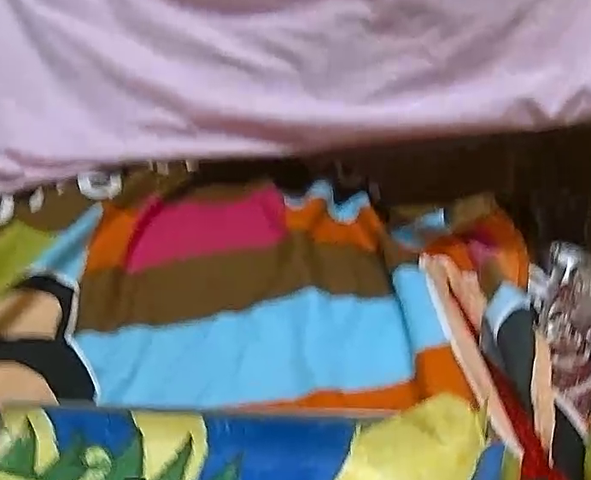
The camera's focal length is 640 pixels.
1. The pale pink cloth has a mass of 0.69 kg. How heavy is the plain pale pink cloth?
0.69 kg
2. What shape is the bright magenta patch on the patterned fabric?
Roughly a four-sided block
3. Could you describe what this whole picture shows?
Several pieces of fabric fill the view. A plain pale pink cloth hangs across the top, and below it is a colorful cloth with blocks of brown, light blue, orange and magenta. Along the bottom is a strip with a blue, yellow and green pattern.
4. The spot seen at [296, 479] and the point at [242, 125]: which is further from the camera? Reply in plain English.
I think the point at [242, 125].
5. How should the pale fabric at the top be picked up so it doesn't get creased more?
Gently, holding it by two edges
6. How distant is the point at [262, 83] from the spot seen at [296, 479]? Reply in plain English.
That's roughly 39.6 cm.
